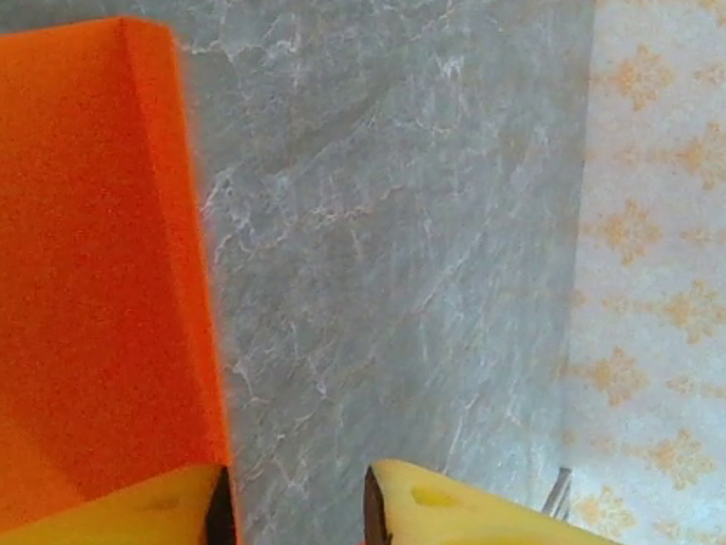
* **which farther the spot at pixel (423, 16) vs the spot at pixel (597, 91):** The spot at pixel (597, 91).
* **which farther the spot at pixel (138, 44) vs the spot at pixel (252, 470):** The spot at pixel (252, 470).
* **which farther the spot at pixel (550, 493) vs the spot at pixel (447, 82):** The spot at pixel (550, 493).
